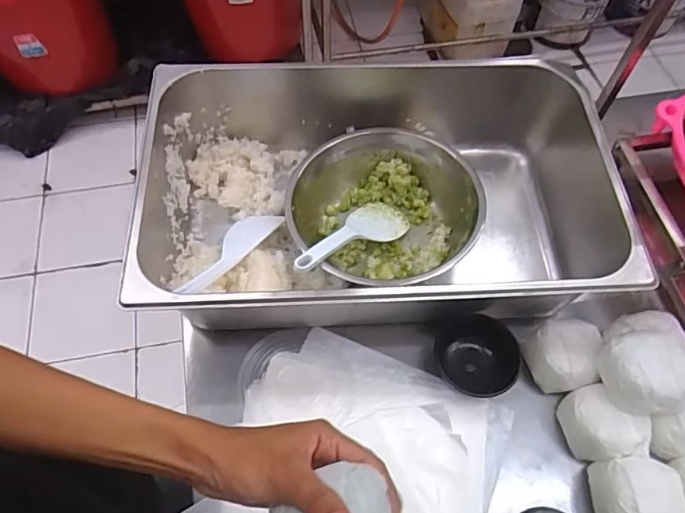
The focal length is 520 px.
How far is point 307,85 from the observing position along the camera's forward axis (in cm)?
66.1

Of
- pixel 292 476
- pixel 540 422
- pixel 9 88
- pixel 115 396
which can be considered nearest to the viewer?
pixel 292 476

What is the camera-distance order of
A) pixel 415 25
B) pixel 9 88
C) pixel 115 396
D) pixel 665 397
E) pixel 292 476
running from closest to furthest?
pixel 292 476, pixel 115 396, pixel 665 397, pixel 9 88, pixel 415 25

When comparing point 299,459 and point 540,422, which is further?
point 540,422

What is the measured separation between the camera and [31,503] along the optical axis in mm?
289

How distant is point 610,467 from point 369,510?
0.333 metres

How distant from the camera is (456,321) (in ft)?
1.965

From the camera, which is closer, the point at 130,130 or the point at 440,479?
the point at 440,479

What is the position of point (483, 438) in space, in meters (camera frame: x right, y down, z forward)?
(0.153, 0.199, 0.564)

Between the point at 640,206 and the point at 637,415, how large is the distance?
346 millimetres

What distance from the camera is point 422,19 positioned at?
2.092 metres

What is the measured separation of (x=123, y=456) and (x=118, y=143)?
167.3cm

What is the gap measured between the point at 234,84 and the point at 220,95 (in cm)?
2.5

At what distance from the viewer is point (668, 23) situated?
2120 mm

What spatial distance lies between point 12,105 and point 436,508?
1857mm

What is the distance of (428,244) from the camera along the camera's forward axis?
659 mm

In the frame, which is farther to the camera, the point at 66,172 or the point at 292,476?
the point at 66,172

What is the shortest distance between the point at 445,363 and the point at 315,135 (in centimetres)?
35.9

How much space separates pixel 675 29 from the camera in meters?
2.138

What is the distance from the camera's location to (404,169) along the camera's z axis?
69.1cm

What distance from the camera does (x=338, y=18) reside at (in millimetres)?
1978

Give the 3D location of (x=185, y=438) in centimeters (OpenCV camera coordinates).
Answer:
(-10.9, 12.6, 35.7)

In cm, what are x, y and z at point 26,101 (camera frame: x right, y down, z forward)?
(-105.6, -51.8, 172.8)
